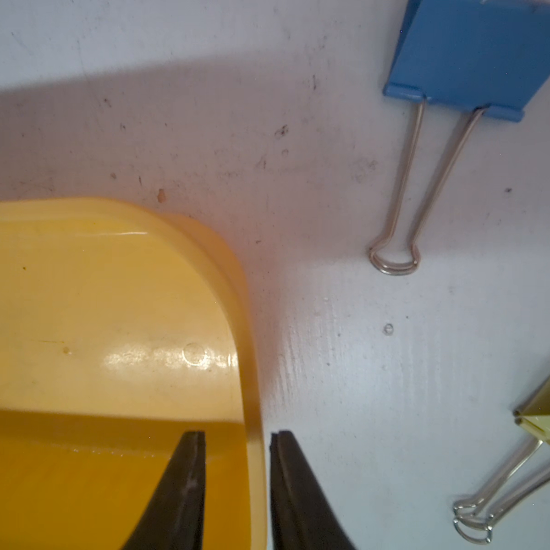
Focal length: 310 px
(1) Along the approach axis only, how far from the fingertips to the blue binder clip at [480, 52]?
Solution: about 0.066 m
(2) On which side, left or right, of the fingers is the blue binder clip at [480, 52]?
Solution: right
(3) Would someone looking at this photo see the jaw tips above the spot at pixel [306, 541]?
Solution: yes
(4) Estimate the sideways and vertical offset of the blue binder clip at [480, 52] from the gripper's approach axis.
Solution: 0.080 m right, 0.105 m up
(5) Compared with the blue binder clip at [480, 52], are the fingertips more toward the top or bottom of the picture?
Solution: bottom
